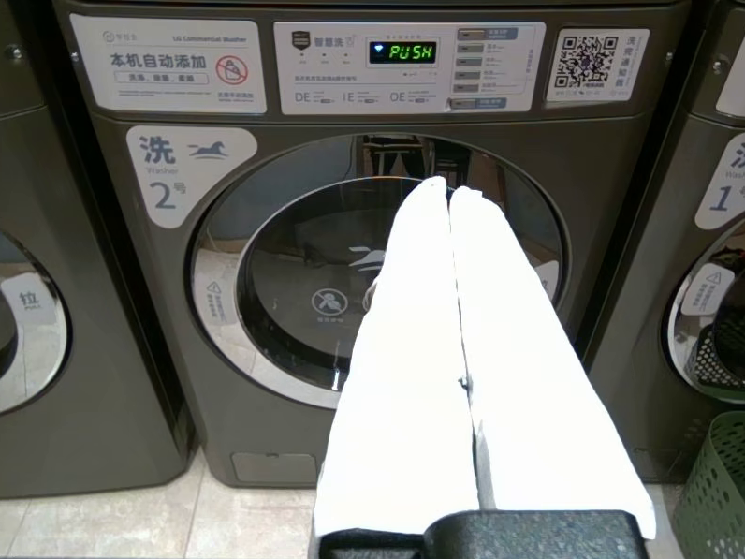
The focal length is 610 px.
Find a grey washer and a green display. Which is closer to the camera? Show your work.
Grey washer: pixel (667, 376), depth ≈ 102.2 cm
Green display: pixel (414, 51), depth ≈ 64.5 cm
Depths: 64.5 < 102.2
Closer: green display
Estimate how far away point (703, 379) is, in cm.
102.3
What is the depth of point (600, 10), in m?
0.638
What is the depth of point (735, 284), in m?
0.885
